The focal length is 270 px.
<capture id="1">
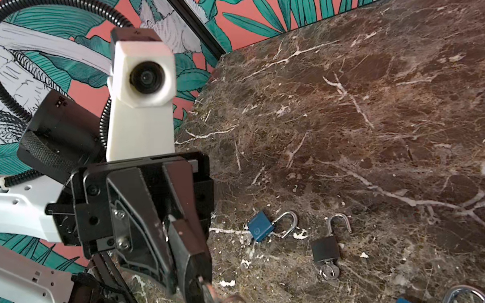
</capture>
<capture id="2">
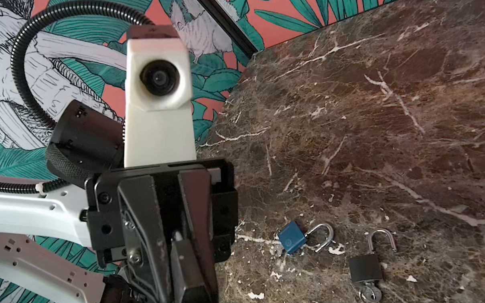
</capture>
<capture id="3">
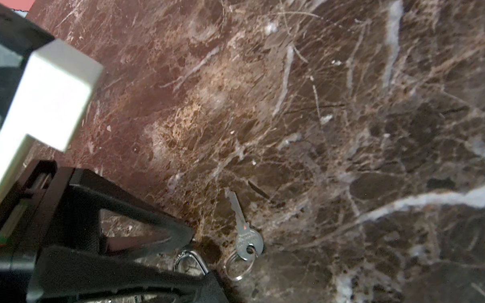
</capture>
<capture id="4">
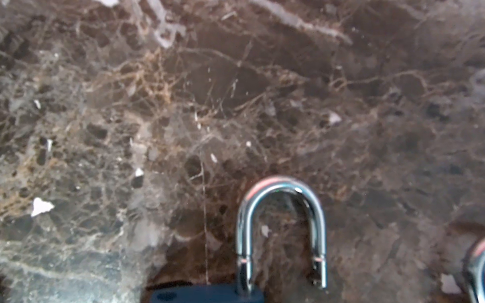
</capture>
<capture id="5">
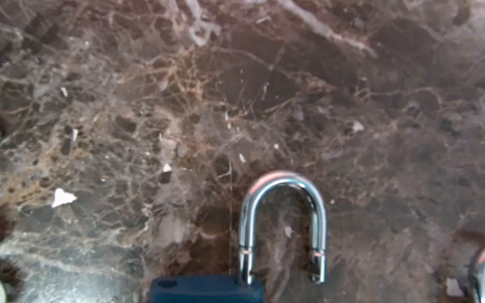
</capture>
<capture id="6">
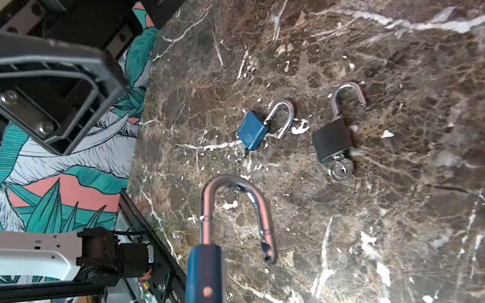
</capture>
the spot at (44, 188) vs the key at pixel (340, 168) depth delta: 38.7 centimetres
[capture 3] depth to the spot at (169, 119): 21.1 centimetres
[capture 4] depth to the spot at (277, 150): 10.1 centimetres
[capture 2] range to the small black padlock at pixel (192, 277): 9.8 centimetres
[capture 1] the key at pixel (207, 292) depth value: 11.3 centimetres
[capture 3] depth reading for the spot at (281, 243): 15.2 centimetres
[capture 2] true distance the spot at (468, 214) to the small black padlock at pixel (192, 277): 32.0 centimetres
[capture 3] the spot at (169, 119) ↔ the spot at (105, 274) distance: 12.7 centimetres
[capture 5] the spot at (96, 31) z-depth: 9.4 centimetres
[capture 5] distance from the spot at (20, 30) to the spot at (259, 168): 9.9 centimetres
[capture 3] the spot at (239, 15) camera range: 19.9 centimetres
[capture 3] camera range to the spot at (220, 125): 18.6 centimetres
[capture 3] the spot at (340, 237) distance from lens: 14.0 centimetres
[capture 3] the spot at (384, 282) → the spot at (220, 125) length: 12.0 centimetres
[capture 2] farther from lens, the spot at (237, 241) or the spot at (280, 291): The spot at (237, 241)
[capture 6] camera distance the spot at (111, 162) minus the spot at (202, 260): 64.2 centimetres
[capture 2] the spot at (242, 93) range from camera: 82.7 centimetres
